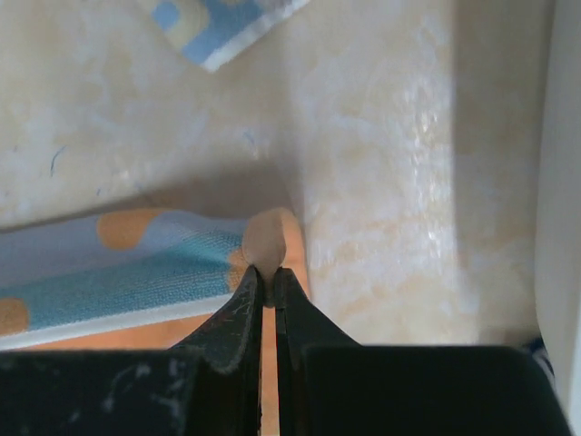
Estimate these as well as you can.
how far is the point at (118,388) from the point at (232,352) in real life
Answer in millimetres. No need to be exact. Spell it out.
forty-two millimetres

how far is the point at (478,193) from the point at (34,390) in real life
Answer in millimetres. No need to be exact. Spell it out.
two hundred three millimetres

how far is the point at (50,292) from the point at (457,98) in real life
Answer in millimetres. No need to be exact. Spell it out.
two hundred three millimetres

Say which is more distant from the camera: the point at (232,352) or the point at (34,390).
the point at (232,352)

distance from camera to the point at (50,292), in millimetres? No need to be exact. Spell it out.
one hundred seventy-one millimetres

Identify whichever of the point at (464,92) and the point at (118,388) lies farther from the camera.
the point at (464,92)

